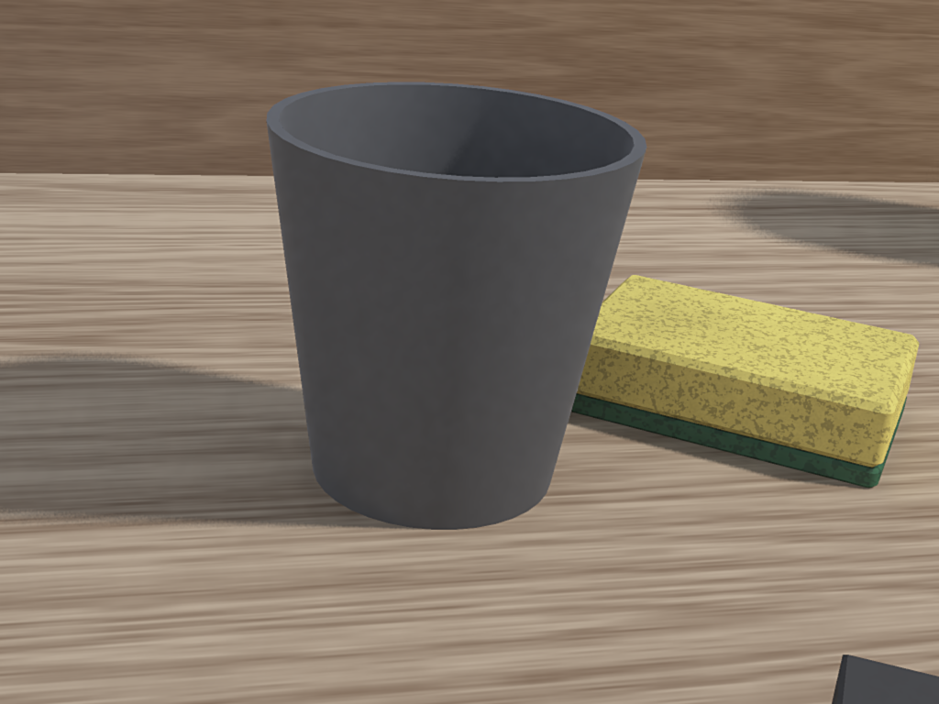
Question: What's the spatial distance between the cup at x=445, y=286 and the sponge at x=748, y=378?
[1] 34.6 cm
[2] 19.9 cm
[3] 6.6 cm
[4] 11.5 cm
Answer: [4]

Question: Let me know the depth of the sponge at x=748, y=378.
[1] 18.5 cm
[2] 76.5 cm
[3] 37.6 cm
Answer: [3]

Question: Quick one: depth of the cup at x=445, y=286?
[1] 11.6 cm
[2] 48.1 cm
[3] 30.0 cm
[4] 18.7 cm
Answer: [3]

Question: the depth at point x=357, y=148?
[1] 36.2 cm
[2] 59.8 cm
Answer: [1]

